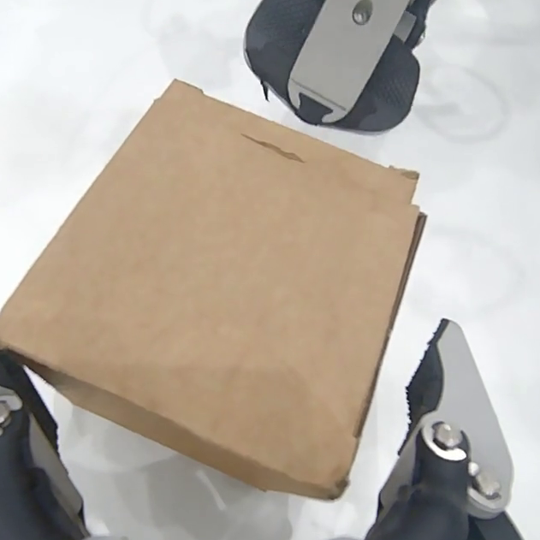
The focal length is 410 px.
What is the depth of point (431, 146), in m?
0.235
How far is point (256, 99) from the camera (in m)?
0.233
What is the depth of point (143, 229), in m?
0.099
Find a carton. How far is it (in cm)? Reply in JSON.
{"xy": [218, 283], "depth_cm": 9.5}
